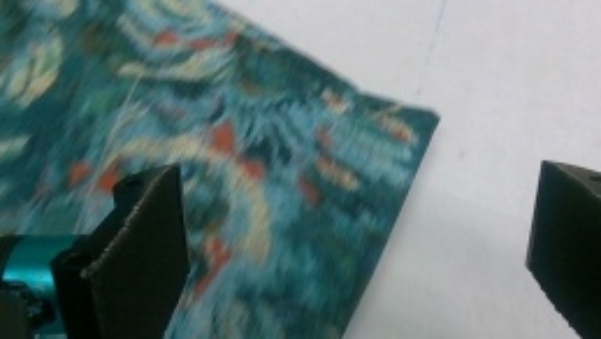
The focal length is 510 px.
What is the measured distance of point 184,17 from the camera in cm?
17.8

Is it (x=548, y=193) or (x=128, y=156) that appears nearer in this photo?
(x=548, y=193)

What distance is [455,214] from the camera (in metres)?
0.150

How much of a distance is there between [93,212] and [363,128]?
8.3cm

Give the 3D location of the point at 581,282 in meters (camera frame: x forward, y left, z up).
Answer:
(0.085, -0.048, -0.019)

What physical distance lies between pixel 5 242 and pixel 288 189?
7.7cm

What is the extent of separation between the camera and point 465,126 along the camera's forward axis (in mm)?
166

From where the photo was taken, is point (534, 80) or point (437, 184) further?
point (534, 80)

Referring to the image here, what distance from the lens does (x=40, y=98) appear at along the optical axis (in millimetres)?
174

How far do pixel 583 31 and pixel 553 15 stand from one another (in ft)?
0.041

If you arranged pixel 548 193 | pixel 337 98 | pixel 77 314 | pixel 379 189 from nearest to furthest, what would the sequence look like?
pixel 77 314 → pixel 548 193 → pixel 379 189 → pixel 337 98

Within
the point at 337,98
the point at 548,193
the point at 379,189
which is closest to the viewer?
the point at 548,193

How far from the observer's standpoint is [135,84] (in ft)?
0.549

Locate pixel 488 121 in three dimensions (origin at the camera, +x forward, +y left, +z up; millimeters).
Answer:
(167, -62, 16)

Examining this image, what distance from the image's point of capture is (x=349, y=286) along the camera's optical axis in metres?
0.125

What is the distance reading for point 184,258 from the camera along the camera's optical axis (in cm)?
11.7

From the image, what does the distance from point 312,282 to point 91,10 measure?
0.425 ft

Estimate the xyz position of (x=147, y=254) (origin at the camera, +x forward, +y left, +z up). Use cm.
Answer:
(8.3, 2.5, -1.4)

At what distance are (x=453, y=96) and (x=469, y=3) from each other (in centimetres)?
4.7

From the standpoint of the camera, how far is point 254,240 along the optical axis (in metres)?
0.135

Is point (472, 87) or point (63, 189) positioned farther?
point (472, 87)

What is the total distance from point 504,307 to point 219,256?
0.079m

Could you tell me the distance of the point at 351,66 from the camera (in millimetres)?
180
